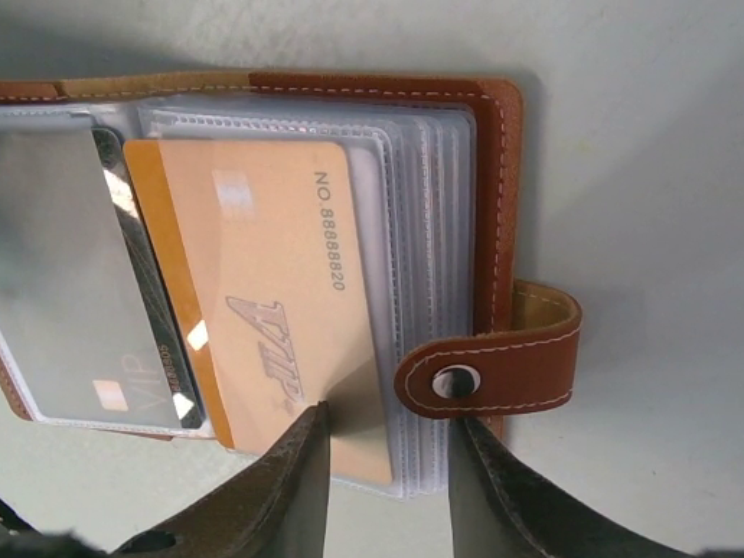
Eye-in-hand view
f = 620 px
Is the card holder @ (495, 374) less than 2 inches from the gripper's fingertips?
Yes
